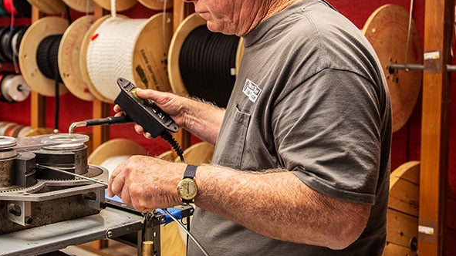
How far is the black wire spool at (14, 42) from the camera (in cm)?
517.2
